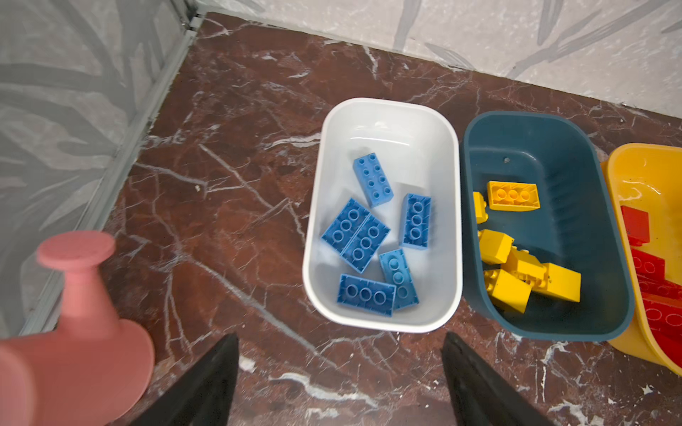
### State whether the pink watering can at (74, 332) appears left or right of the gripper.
Left.

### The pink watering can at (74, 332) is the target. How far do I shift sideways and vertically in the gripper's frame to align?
Left by 0.225 m, then down by 0.090 m.

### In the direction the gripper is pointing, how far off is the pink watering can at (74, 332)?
Roughly 0.081 m.

